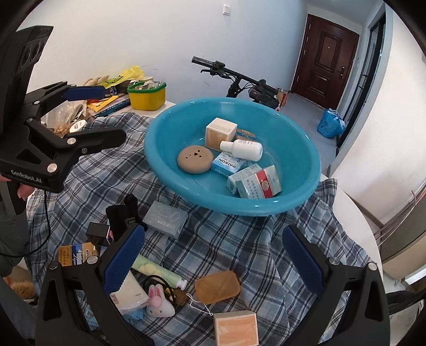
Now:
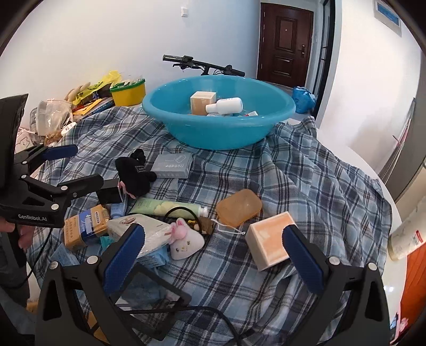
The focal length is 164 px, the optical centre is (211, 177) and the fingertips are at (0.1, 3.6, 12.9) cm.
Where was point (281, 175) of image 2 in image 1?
[271, 266]
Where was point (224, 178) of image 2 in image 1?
[213, 250]
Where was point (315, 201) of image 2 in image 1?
[296, 292]
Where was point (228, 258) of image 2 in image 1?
[194, 325]
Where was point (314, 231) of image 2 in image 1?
[274, 331]
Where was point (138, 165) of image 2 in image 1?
[128, 217]
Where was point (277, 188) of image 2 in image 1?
[262, 276]
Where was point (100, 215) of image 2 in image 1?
[90, 254]
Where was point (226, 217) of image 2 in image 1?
[201, 294]
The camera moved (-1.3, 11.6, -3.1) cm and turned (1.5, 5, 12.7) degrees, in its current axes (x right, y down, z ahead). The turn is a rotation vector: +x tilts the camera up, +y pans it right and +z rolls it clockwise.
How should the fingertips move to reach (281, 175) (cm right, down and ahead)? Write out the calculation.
Match in image 1: (271, 266)
Lens distortion: too large to triangulate
Depth ≈ 23.5 cm
Right of the camera ≈ 10.6 cm
Down from the camera ≈ -0.4 cm
Offset = (right, down, depth) − fingertips = (10.6, -0.4, 23.5) − (0.1, 3.6, 12.9) = (10.5, -4.0, 10.6) cm
Would the fingertips close on that exact spot? no
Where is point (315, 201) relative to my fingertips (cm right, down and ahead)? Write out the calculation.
Match in image 1: (296, 292)
Lens distortion: too large to triangulate
Depth ≈ 22.6 cm
Right of the camera ≈ 16.7 cm
Down from the camera ≈ 3.8 cm
Offset = (right, down, depth) − fingertips = (16.7, 3.8, 22.6) − (0.1, 3.6, 12.9) = (16.6, 0.2, 9.7) cm
Would the fingertips close on that exact spot? no
